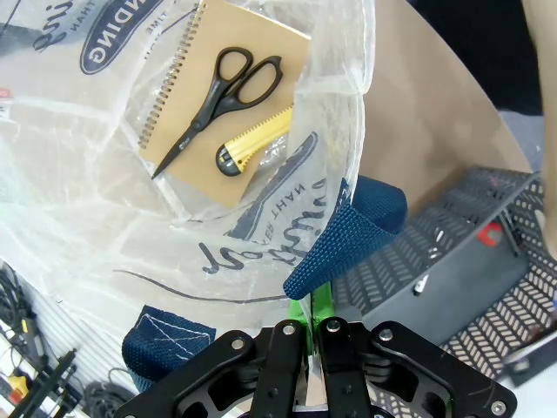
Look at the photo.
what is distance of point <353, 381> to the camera Depth: 7.7 cm.
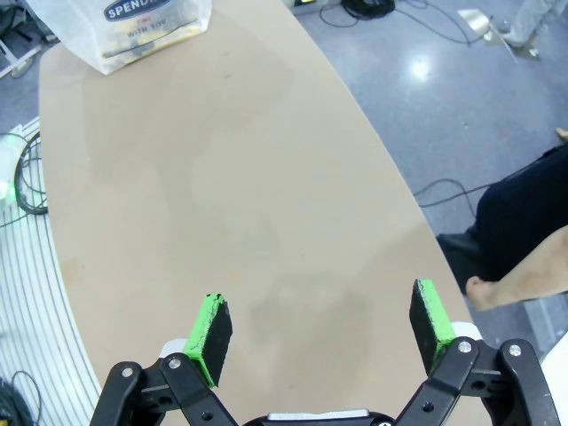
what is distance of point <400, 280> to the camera Depth: 48.2 cm.
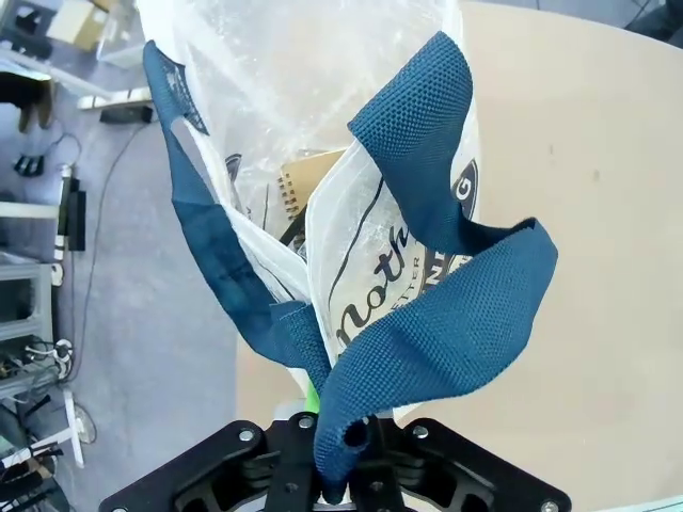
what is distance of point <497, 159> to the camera Depth: 35.4 cm.
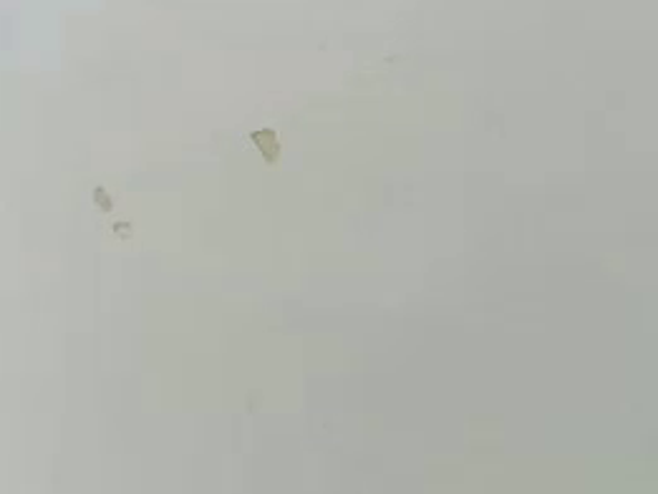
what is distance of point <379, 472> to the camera Depth: 25.0 cm.
